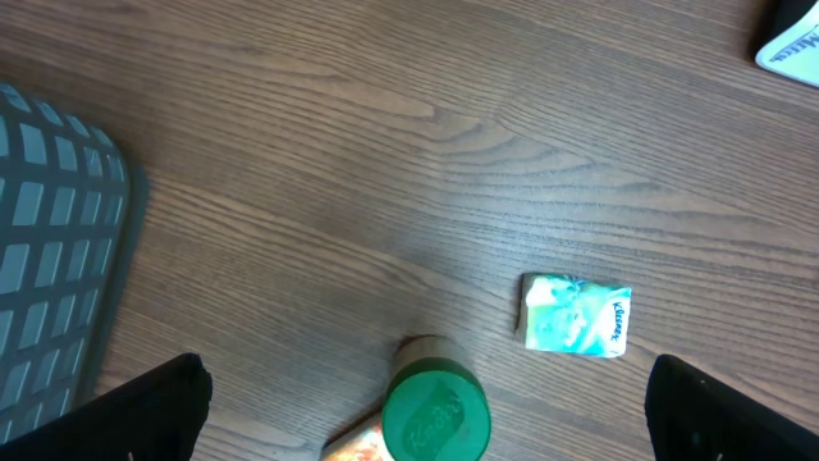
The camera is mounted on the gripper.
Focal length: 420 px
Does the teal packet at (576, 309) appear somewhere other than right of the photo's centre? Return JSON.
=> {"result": "no"}
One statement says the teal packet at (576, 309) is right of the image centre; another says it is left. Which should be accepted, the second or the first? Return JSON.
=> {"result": "the first"}
